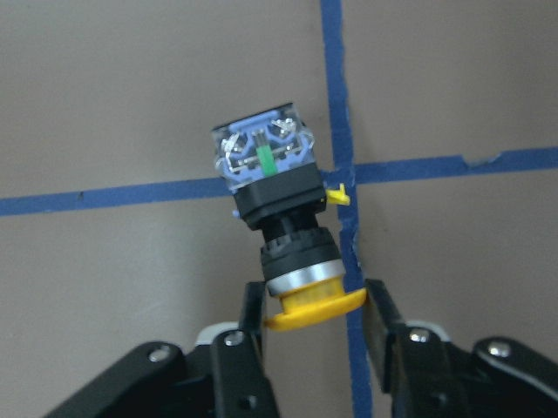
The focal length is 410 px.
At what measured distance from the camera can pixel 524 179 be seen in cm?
17.9

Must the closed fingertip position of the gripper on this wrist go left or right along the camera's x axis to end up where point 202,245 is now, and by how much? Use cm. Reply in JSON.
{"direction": "left", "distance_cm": 5.2}

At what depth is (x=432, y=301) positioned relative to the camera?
18.5 cm

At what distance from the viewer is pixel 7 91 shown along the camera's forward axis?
20.8 cm

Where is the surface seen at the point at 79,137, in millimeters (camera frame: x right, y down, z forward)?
(-103, -35, 204)

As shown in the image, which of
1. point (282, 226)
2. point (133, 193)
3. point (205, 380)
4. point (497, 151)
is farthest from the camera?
point (133, 193)

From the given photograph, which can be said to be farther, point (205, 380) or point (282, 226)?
point (282, 226)

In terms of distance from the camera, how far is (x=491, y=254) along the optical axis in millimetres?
181

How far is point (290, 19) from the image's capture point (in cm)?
19.0

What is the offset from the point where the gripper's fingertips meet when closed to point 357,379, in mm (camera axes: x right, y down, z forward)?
(22, 41, 30)

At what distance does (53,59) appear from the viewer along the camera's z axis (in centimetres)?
20.5

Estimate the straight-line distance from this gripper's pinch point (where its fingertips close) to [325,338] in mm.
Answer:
40

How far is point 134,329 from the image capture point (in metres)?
0.20

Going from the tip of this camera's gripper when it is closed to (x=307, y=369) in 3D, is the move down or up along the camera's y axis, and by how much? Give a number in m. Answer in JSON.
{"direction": "down", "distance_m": 0.038}

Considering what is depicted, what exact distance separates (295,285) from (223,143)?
0.181ft

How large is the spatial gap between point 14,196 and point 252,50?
0.14 meters

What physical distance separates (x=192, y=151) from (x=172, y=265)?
0.06 meters

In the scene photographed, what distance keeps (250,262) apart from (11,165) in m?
0.13

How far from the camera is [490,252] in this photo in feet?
0.59

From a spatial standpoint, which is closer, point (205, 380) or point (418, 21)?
point (205, 380)

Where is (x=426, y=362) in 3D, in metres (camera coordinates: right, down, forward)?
(0.034, 0.037, 0.098)

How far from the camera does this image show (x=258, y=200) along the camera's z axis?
0.14 m

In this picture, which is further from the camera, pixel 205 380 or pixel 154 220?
pixel 154 220

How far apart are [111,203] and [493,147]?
18.1cm

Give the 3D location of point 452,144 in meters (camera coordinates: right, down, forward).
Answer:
(0.074, -0.028, 0.183)

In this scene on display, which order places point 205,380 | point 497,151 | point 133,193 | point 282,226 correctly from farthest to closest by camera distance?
point 133,193
point 497,151
point 282,226
point 205,380

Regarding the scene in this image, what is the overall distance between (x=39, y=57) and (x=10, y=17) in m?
0.03
